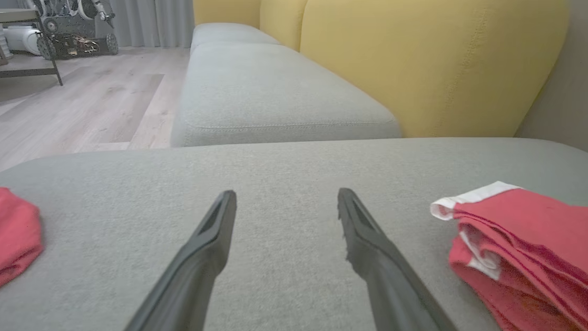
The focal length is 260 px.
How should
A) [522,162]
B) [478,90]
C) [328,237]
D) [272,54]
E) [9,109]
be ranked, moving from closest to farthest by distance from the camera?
[328,237] < [522,162] < [478,90] < [272,54] < [9,109]

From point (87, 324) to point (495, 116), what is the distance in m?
0.838

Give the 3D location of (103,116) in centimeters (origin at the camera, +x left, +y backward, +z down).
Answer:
(100.2, -130.1, -25.7)

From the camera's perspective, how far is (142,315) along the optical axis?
54 millimetres

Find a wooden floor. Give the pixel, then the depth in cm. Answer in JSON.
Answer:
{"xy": [54, 106], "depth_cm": 136.3}

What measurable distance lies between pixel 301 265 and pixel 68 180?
28.8 centimetres

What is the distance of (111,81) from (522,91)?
227.8cm

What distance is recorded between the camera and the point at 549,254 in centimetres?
16.7

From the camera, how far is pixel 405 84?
0.705 meters

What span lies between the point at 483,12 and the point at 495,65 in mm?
114

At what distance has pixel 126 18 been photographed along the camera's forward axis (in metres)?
2.906

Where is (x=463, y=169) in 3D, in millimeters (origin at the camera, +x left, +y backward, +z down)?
(-234, -358, 6)

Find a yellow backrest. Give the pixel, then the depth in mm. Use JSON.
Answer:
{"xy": [422, 53], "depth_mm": 651}

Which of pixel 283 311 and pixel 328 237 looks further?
pixel 328 237

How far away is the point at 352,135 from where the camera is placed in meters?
0.615

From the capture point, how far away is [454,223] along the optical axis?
26.2cm

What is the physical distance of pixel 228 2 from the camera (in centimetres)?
242.5

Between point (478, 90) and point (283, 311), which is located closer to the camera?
point (283, 311)

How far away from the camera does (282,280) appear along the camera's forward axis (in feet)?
0.631
